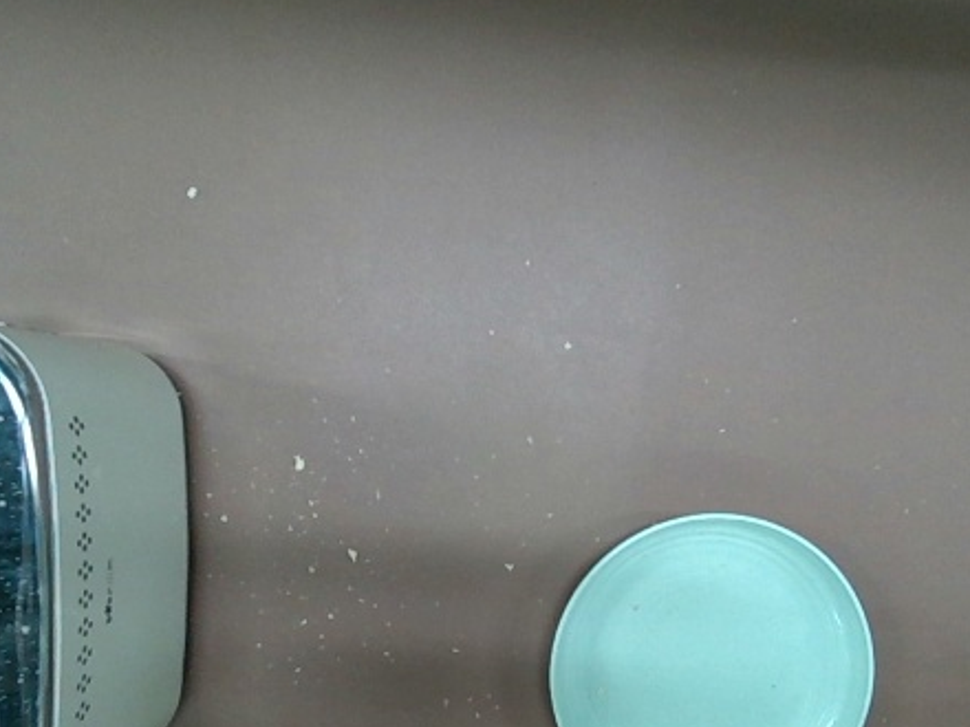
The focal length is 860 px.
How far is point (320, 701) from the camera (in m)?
0.541
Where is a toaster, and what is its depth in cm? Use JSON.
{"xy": [87, 593], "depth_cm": 39.0}
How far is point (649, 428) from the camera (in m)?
0.533
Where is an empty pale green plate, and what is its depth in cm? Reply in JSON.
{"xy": [713, 668], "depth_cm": 53.8}
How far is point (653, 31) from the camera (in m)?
0.519
